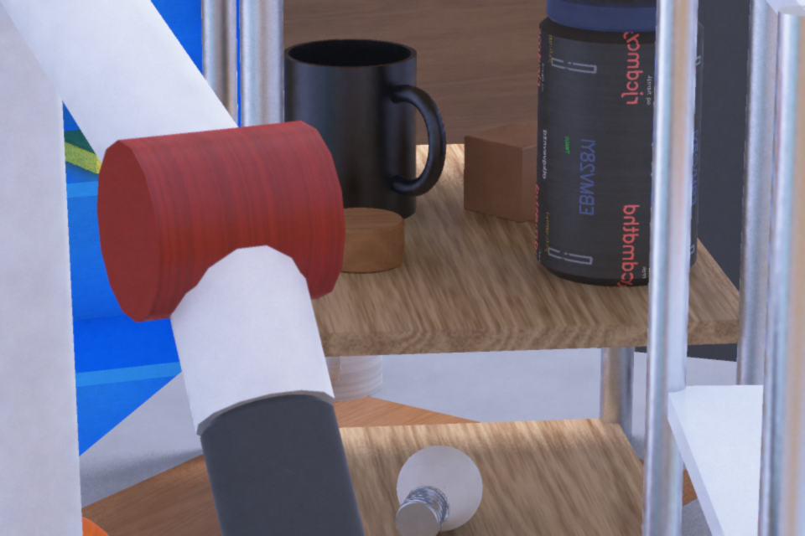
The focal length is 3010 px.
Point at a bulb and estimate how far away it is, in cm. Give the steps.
Location: (437, 492)
Edges: (397, 490), (481, 490)
Apparent size = 481 - 397 = 84 px
Actual size: about 4.8 cm
Distance from the camera = focal length * actual size / apparent size = 3010 * 4.8 / 84 = 172.0 cm
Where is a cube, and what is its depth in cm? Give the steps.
Location: (501, 172)
Edges: (499, 217), (500, 126)
Apparent size = sqrt((500 - 499)^2 + (217 - 126)^2) = 91 px
Actual size: about 5.3 cm
Distance from the camera = focal length * actual size / apparent size = 3010 * 5.3 / 91 = 175.3 cm
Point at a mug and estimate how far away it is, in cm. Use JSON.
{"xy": [366, 118], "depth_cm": 165.6}
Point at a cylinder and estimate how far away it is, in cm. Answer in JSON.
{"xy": [372, 240], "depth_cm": 158.0}
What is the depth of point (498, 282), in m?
1.571
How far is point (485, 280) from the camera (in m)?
1.574
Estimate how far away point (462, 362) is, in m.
2.065
